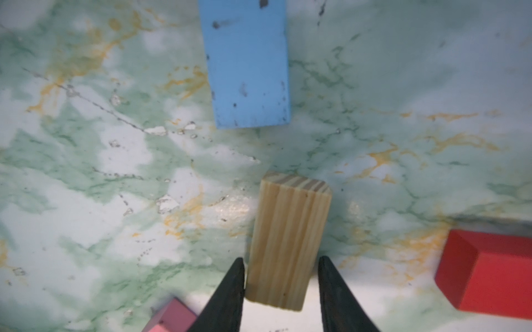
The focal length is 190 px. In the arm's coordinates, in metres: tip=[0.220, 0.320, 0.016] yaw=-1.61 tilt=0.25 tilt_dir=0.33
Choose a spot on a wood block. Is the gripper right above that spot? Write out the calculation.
Wood block: pixel (290, 223)
Spot straight below the gripper: (277, 268)
Error right in the image ≈ 0.007 m
Error up in the image ≈ 0.029 m
Image right, in the arm's axes = (cos(yaw), sin(yaw)) = (cos(-1.61), sin(-1.61)) = (-0.039, -0.999)
Image up, in the arm's axes = (-sin(yaw), cos(yaw)) = (0.999, -0.039)
Move = error right × image right + error up × image up = 0.007 × (-0.039, -0.999) + 0.029 × (0.999, -0.039) = (0.029, -0.008) m
Goal = tip + move = (0.220, 0.320) + (0.029, -0.008) = (0.249, 0.312) m
Length of the move = √(0.029² + (-0.008)²) = 0.030 m
Lined up (within 0.02 m)? 0.030 ≥ 0.02, so no
